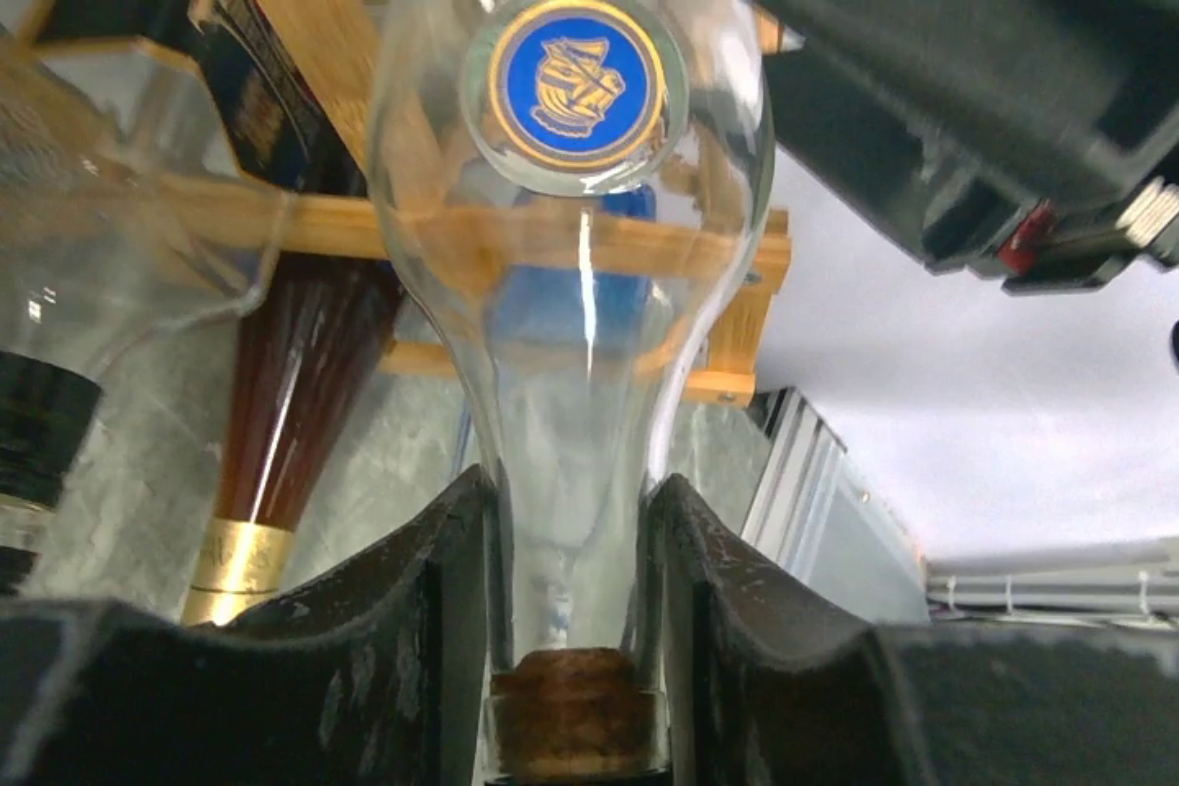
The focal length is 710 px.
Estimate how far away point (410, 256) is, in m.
0.124
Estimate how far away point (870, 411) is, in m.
0.605
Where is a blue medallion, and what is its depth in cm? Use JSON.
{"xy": [575, 81], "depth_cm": 11.4}
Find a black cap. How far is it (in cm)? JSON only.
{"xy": [7, 410], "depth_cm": 14.3}
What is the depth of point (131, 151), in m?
0.148
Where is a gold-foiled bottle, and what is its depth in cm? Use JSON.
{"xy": [315, 334], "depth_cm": 26.2}
